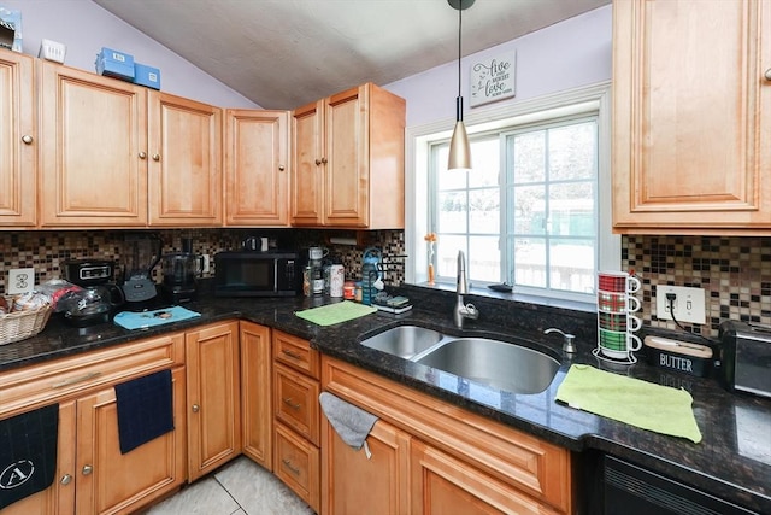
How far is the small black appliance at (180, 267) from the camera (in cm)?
198.1
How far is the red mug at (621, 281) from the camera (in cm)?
118.4
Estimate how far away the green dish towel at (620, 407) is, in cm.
90.4
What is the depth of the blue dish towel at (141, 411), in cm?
149.8
